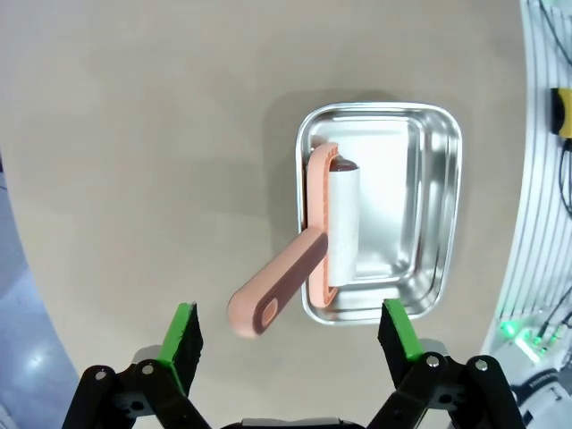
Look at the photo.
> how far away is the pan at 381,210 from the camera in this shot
The camera is 11.6 in from the pan at 381,210.
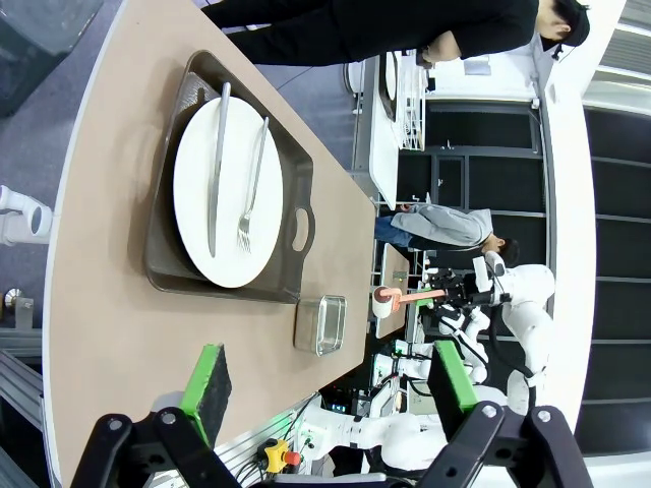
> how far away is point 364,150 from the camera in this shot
The camera is 59.1 in from point 364,150.
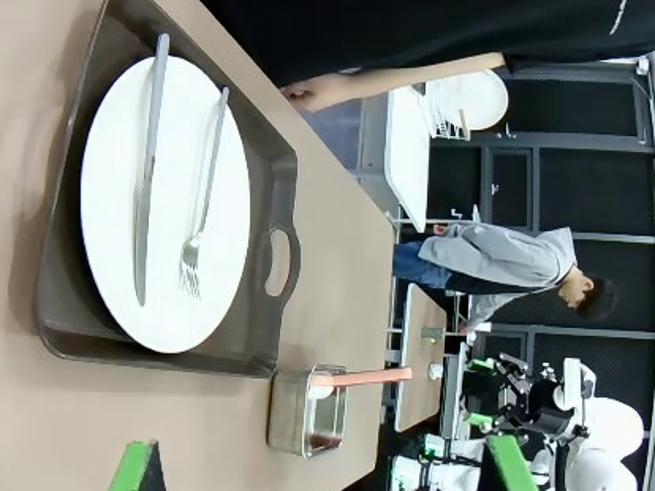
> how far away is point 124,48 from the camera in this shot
The camera is 17.1 in from point 124,48.
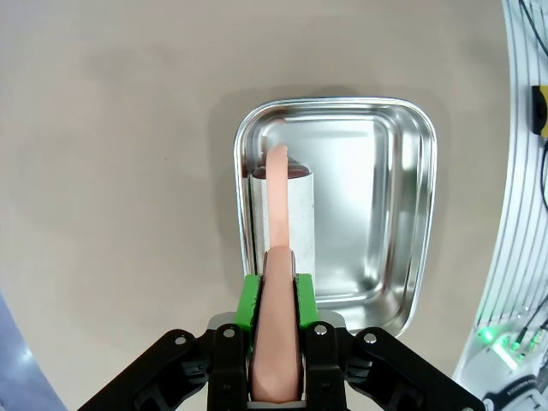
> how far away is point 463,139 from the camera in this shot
The camera is 8.9 in from point 463,139.
